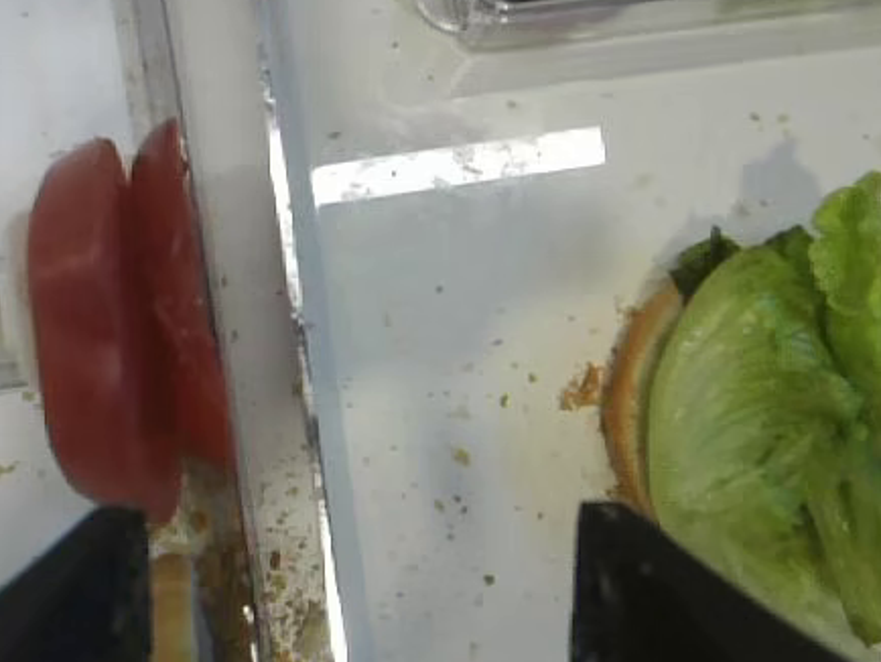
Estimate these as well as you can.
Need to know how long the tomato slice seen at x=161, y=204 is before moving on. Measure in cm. The overall length of the tomato slice seen at x=161, y=204 works out to 7.1 centimetres.
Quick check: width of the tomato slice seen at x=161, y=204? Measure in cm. The true width of the tomato slice seen at x=161, y=204 is 1.1 centimetres.
